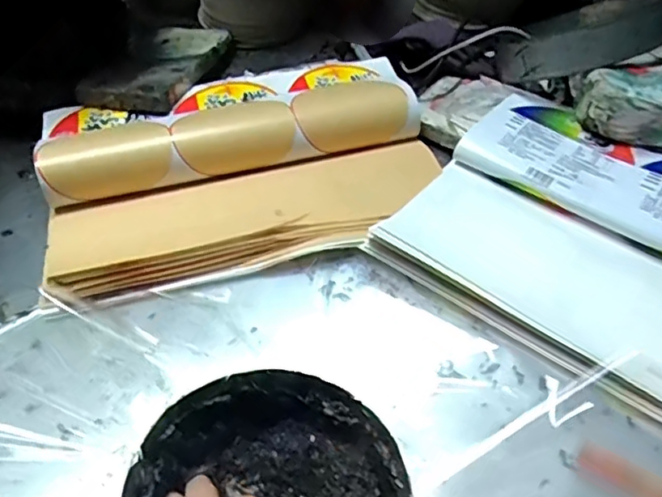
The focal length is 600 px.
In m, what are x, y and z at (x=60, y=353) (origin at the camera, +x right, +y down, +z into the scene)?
(-0.224, 0.087, 0.494)

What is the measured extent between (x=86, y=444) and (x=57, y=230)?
9.50 inches

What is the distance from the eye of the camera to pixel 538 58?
66.7 centimetres

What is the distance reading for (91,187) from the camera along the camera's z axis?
1.953 feet

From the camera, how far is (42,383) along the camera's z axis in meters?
0.476

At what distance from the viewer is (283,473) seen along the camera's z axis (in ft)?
1.393

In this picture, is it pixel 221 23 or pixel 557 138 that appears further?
pixel 221 23

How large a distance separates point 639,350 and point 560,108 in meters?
0.292

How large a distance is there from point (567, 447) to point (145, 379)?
330 mm

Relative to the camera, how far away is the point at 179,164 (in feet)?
1.998

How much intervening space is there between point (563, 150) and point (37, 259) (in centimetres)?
55.6

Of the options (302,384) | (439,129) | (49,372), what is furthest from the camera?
(439,129)

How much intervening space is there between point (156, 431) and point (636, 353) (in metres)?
0.459

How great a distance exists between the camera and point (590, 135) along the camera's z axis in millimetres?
666

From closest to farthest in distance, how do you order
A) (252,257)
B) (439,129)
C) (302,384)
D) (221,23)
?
(302,384) → (252,257) → (439,129) → (221,23)

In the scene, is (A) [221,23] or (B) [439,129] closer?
(B) [439,129]

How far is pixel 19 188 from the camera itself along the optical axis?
63.2cm

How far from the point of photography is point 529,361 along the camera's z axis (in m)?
0.497

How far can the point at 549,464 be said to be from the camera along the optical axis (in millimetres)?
438

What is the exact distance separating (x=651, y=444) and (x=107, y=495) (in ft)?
1.320

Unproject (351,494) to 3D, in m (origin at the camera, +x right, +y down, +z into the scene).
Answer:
(0.014, 0.165, 0.400)

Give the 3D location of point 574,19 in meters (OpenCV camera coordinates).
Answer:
(0.325, -0.307, 0.800)

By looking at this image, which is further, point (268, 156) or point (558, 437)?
point (268, 156)
